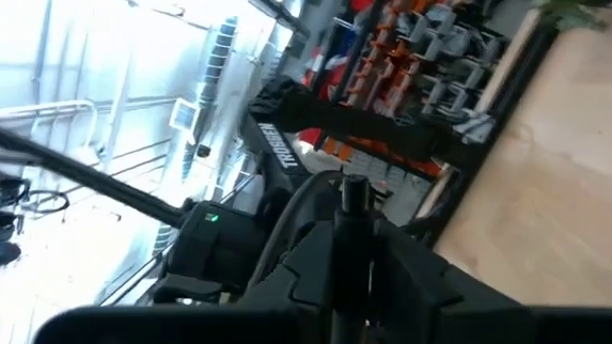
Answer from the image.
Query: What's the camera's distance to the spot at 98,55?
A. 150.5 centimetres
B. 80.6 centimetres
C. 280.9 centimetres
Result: C. 280.9 centimetres
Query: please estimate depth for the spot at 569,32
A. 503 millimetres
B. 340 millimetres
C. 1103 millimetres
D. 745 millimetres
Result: A. 503 millimetres
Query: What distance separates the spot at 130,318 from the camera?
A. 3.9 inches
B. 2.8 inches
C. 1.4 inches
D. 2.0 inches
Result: C. 1.4 inches
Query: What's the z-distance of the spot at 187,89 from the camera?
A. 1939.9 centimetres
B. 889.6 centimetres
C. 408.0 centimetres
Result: C. 408.0 centimetres
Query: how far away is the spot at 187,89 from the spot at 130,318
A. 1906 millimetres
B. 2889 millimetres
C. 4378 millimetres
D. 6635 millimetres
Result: C. 4378 millimetres
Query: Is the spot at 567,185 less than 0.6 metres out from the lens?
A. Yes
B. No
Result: A. Yes
